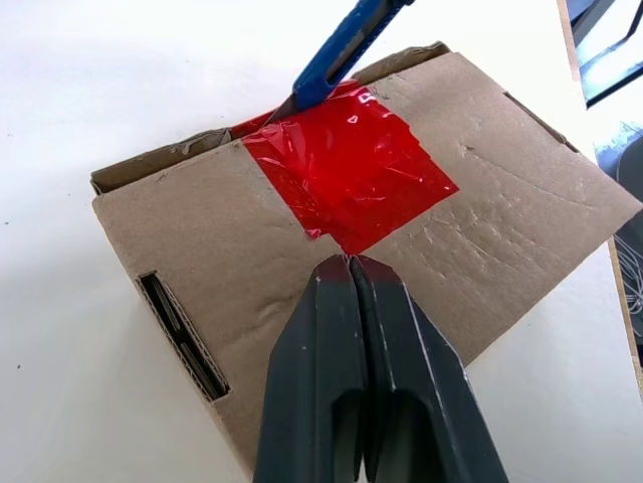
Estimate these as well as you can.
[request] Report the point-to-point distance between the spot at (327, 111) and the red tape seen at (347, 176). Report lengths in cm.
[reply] roughly 2.9 centimetres
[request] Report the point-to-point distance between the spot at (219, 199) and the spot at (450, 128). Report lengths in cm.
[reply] roughly 8.6 centimetres
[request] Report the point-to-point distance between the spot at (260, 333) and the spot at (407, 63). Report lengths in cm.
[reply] roughly 12.5 centimetres
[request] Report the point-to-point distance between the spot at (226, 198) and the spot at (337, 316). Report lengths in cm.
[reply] roughly 5.6 centimetres
